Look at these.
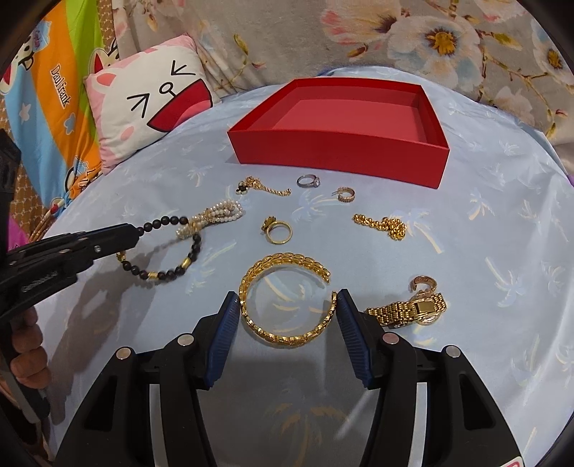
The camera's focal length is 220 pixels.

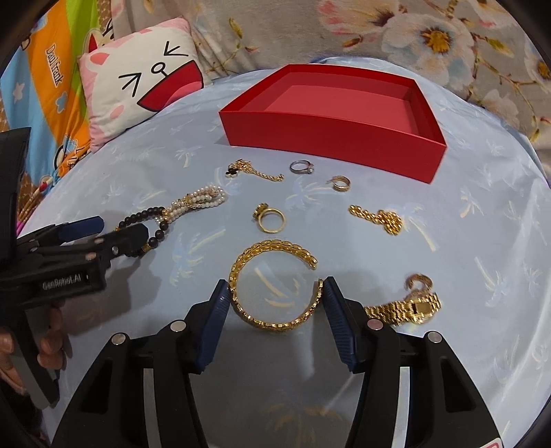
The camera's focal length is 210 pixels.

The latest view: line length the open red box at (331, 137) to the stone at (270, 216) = 99 mm.
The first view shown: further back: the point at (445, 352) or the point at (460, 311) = The point at (460, 311).
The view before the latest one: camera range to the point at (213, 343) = 77 mm.
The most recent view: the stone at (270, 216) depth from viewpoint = 165 mm.
